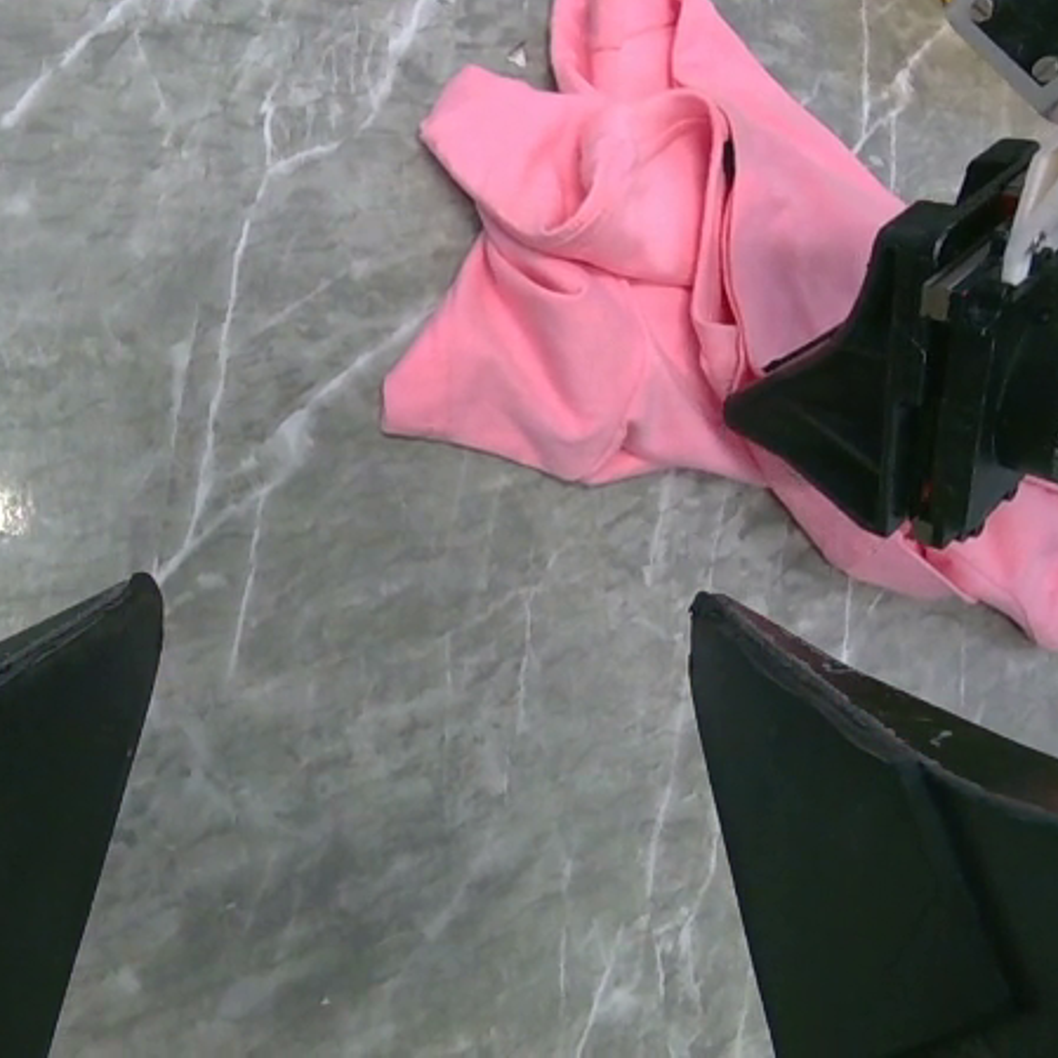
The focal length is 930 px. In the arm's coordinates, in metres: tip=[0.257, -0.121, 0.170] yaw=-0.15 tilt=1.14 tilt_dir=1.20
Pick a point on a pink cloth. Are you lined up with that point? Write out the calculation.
Pink cloth: at (679, 222)
Spot straight below the gripper: (221, 645)
Gap right in the image ≈ 0.153 m
Gap up in the image ≈ 0.162 m
Image right, in the arm's axes = (cos(yaw), sin(yaw)) = (cos(-0.15), sin(-0.15)) = (0.989, -0.149)
Image up, in the arm's axes = (-sin(yaw), cos(yaw)) = (0.149, 0.989)
Move = gap right × image right + gap up × image up = 0.153 × (0.989, -0.149) + 0.162 × (0.149, 0.989) = (0.175, 0.137) m
New position = tip + move = (0.257, -0.121) + (0.175, 0.137) = (0.432, 0.016) m
Distance to move = √(0.175² + 0.137²) = 0.222 m
Lined up (within 0.02 m)? 0.222 ≥ 0.02, so no
